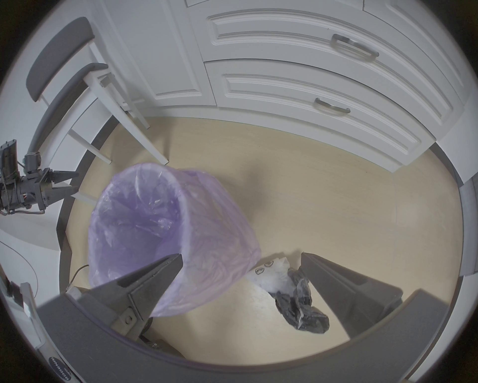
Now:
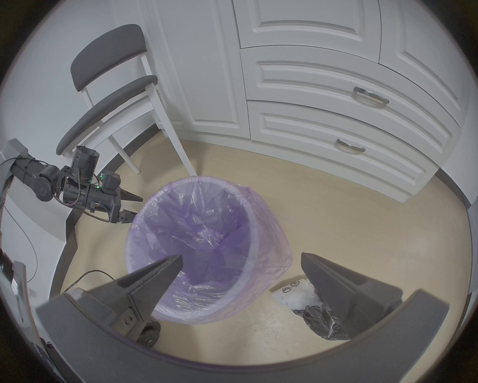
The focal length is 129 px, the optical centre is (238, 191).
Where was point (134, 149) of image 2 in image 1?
[104, 139]
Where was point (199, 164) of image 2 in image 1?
[166, 141]
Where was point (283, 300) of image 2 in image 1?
[257, 282]
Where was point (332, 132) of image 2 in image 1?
[309, 90]
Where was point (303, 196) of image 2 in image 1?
[279, 166]
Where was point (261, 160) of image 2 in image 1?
[232, 129]
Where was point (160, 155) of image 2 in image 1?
[129, 139]
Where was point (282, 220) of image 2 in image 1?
[255, 195]
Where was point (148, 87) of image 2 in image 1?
[87, 78]
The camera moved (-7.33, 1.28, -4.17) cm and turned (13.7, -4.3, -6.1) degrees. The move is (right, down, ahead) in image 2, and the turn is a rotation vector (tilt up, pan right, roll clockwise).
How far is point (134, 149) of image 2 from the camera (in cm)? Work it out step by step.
Match in image 1: (104, 139)
Lens distortion: too large to triangulate
Depth by eye ≈ 90.0 cm
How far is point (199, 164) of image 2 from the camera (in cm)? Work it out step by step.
Match in image 1: (166, 141)
Lens distortion: too large to triangulate
Depth by eye ≈ 65.1 cm
